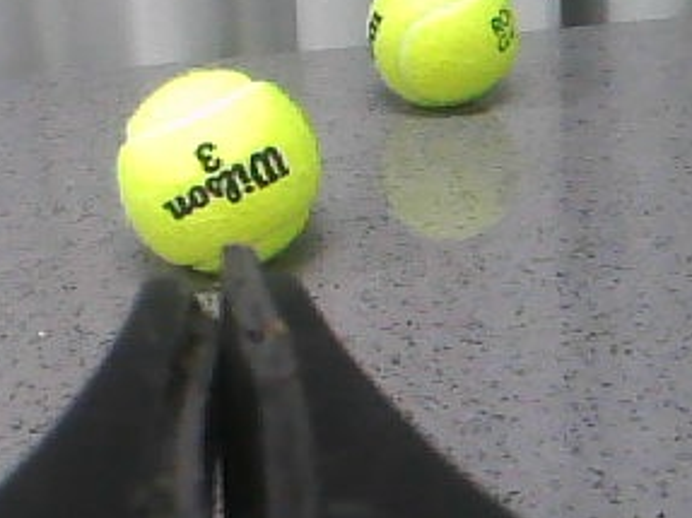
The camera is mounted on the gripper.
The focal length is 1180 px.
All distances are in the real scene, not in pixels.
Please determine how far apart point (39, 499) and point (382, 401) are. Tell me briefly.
approx 0.029 metres

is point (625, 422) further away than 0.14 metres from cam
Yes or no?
yes

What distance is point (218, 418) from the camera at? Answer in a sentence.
Point (218, 418) sits about 0.115 metres away.

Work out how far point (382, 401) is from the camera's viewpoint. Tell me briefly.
0.095 metres, roughly.

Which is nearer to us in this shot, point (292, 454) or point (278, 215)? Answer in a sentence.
I'd say point (292, 454).

